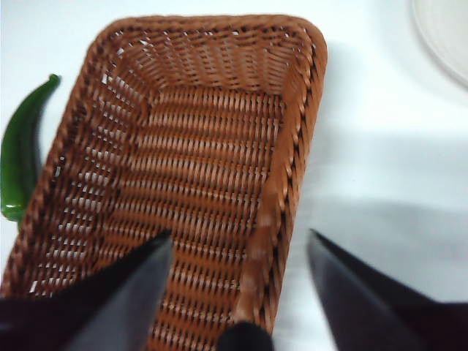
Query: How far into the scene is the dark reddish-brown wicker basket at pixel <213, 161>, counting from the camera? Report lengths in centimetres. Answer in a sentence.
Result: The dark reddish-brown wicker basket at pixel <213, 161> is at a depth of 27.1 cm.
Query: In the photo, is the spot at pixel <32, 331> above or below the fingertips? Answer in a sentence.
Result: The spot at pixel <32, 331> appears below the fingertips in the photo.
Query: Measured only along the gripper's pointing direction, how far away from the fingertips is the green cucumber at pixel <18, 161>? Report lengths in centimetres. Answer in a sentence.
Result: The forward offset of the green cucumber at pixel <18, 161> from the gripper's fingertips along the approach axis is 18.4 cm.
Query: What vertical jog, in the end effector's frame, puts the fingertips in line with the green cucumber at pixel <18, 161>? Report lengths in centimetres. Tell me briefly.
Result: It's 2.7 cm down.
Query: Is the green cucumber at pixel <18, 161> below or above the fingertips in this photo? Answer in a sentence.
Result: In the photo, the green cucumber at pixel <18, 161> is above the fingertips.
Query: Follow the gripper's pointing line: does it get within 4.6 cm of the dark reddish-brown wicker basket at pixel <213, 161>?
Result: yes
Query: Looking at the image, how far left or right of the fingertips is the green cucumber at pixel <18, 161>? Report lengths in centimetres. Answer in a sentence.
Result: The side offset from the fingertips to the green cucumber at pixel <18, 161> works out to 20.3 cm to the left.
